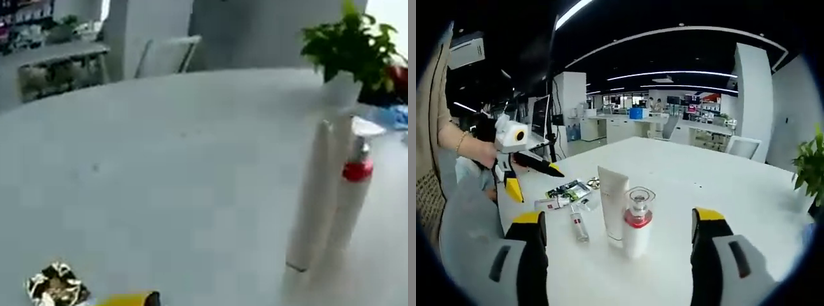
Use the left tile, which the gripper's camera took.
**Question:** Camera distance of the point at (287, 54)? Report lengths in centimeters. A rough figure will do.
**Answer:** 257 cm

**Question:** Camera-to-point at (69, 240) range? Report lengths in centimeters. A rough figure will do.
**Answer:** 32 cm

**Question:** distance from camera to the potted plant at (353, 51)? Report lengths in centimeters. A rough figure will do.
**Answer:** 81 cm

